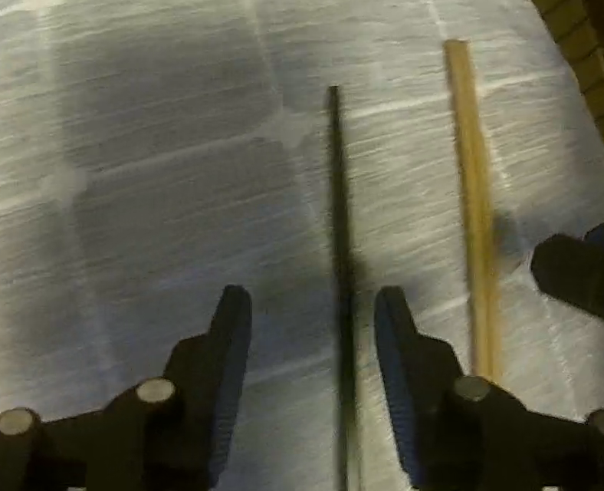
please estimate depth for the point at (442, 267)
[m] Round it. Roughly 0.15 m.
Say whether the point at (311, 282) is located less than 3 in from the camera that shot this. No.
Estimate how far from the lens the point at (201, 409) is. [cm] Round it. Roughly 8 cm.
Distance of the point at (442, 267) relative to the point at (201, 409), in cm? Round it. Roughly 10 cm.
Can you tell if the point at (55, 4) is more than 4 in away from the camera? Yes.
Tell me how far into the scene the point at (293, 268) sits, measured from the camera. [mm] Roughly 141 mm.
